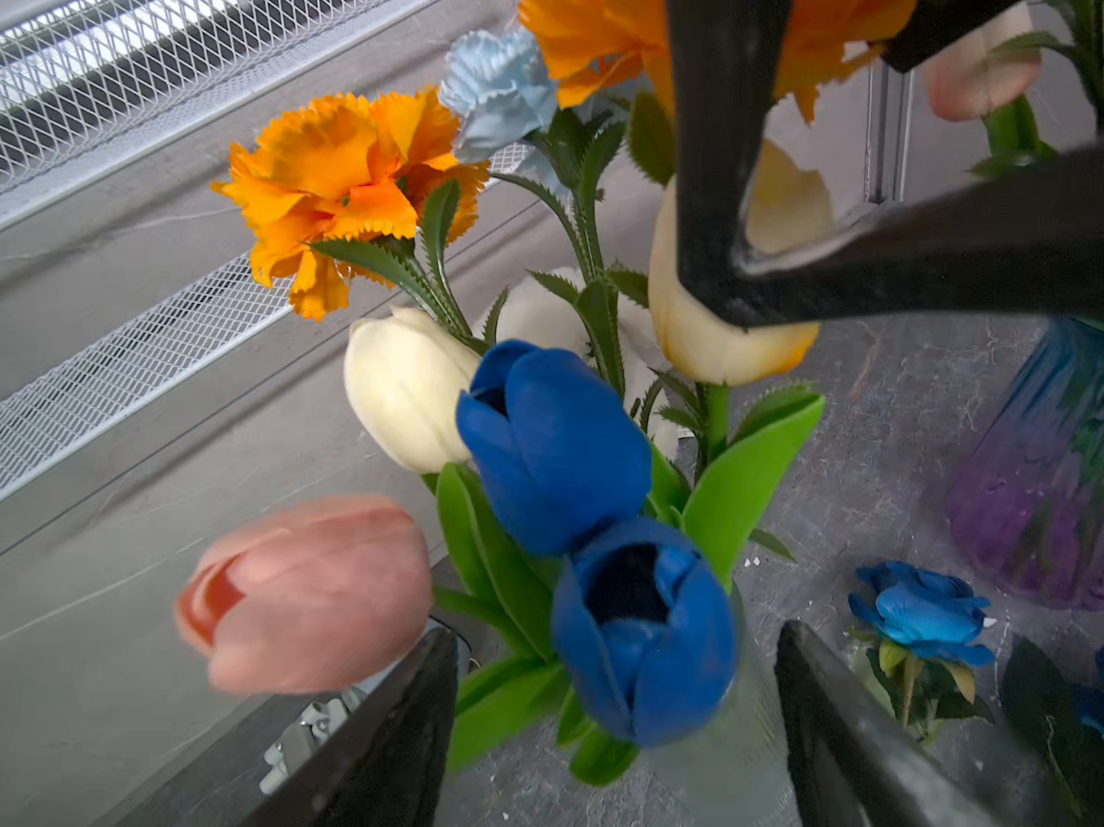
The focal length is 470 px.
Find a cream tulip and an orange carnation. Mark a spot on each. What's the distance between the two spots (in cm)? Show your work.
Cream tulip: at (409, 369), depth: about 12.4 cm
Orange carnation: at (340, 173), depth: about 13.3 cm
Offset across the image: about 5.8 cm
Depth offset = 13.3 - 12.4 = 0.9 cm
Total distance = sqrt(offset across the image^2 + depth offset^2) = sqrt(5.8^2 + 0.9^2) = 5.9 cm
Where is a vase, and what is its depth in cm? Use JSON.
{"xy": [1080, 478], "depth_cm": 23.3}
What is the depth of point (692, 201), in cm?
6.3
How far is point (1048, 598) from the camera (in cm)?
28.4
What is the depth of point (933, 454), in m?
0.382
